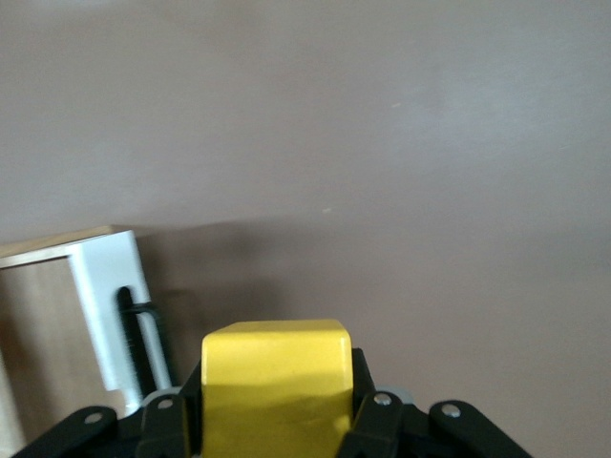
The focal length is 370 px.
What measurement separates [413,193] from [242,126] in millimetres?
234

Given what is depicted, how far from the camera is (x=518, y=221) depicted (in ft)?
1.447

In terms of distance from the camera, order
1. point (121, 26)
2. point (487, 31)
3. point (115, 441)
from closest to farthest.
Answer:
1. point (115, 441)
2. point (487, 31)
3. point (121, 26)

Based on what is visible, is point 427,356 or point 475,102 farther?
point 427,356

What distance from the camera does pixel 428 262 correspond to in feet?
1.527

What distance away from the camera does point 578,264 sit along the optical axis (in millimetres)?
437

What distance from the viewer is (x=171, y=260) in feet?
1.703

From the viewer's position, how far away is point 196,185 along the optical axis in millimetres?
498

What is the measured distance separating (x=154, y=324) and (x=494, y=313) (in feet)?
1.313

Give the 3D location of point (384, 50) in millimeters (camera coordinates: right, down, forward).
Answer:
(91, -215, 437)

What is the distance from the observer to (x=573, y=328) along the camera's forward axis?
0.449 meters

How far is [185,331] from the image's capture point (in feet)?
1.744

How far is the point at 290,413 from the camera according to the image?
11.7 cm

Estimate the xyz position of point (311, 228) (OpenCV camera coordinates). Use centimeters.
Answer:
(0.5, -0.3, 48.2)

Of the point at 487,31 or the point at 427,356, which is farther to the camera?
the point at 427,356

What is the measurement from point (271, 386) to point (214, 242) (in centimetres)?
40.6

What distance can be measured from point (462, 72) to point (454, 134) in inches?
2.75

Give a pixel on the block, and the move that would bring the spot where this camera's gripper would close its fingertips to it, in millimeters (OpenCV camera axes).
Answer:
(275, 385), offset (0, -10, -45)
